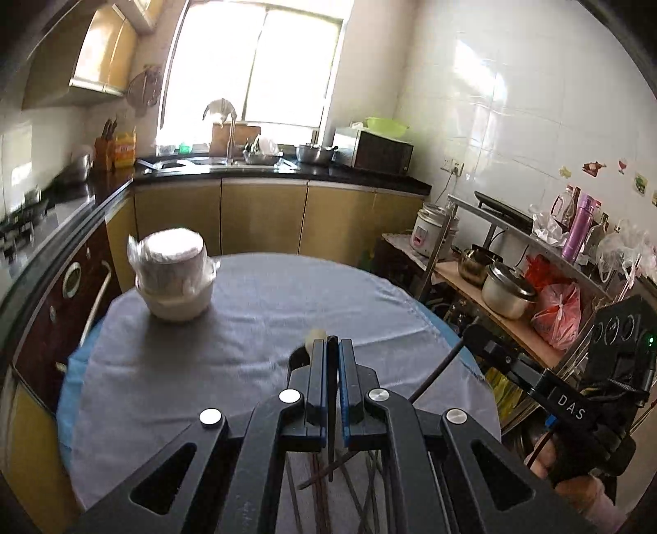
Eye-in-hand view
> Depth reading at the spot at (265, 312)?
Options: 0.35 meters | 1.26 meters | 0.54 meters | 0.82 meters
0.54 meters
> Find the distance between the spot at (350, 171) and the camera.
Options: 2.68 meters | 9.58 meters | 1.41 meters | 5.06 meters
1.41 meters
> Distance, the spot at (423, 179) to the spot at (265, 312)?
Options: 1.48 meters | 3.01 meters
1.48 meters
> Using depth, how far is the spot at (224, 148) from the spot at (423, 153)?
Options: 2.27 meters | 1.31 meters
1.31 meters
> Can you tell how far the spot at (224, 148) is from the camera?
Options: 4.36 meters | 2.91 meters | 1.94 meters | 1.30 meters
1.30 meters
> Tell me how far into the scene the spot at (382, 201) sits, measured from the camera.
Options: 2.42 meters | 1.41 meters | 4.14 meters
1.41 meters
